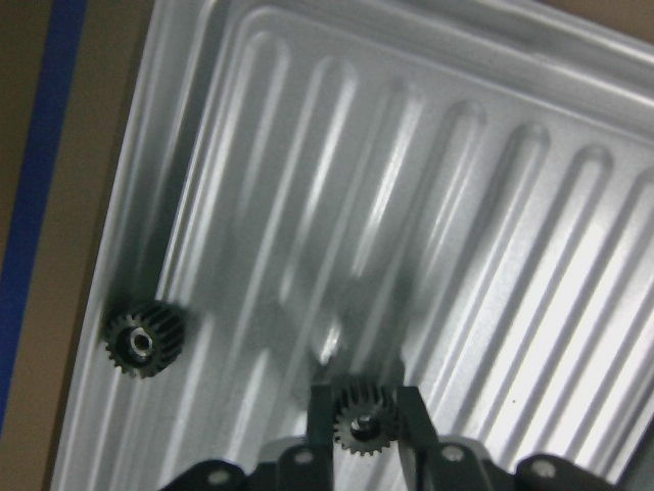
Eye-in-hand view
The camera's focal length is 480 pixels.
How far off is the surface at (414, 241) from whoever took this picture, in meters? 0.150 meters or so.
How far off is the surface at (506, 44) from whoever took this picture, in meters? 0.136 meters or so.
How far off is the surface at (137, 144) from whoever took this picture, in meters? 0.143 meters or so.
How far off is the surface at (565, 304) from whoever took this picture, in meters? 0.153 meters or so.
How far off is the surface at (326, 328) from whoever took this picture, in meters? 0.157 meters or so.
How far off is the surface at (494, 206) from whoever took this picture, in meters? 0.147 meters or so.
